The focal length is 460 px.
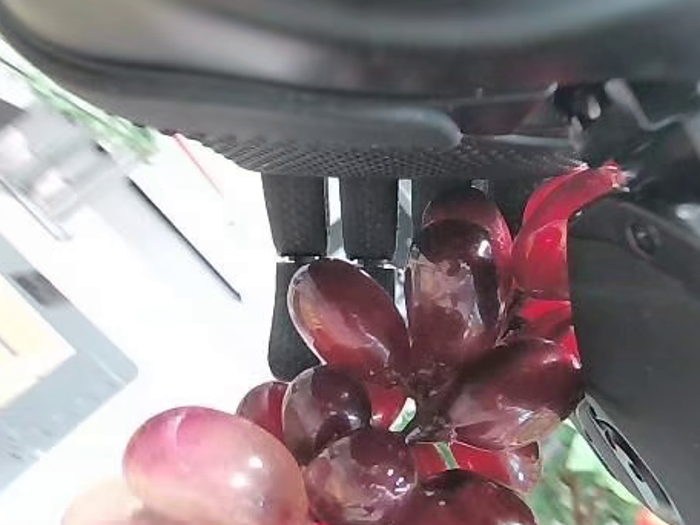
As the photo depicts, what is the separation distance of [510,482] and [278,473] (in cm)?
5.0

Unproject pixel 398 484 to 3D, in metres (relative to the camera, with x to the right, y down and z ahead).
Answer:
(0.009, 0.041, 0.082)

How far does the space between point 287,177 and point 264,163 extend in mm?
28

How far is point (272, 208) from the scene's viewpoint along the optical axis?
13.2 cm

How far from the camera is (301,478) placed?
0.09 metres

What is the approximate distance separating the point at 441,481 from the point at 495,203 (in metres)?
0.06

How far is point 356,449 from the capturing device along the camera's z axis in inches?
3.29

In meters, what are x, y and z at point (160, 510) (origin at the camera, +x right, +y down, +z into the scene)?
(-0.034, 0.045, 0.084)

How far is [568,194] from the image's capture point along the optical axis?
94 millimetres

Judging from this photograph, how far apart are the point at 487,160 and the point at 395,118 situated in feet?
0.09

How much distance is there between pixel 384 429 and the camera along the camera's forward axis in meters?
0.09

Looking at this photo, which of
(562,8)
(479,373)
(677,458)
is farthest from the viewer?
(479,373)

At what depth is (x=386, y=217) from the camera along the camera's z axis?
13.9 centimetres

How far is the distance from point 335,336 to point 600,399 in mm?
52

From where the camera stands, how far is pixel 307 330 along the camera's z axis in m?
0.10

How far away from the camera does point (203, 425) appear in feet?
0.28

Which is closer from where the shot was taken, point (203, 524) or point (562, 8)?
point (562, 8)

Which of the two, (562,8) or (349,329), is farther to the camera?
(349,329)

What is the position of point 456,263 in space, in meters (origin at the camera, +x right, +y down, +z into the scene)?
(0.021, 0.000, 0.091)

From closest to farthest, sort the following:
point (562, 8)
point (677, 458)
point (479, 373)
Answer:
point (562, 8) → point (677, 458) → point (479, 373)

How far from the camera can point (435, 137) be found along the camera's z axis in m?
0.06

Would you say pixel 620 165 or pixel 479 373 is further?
pixel 479 373
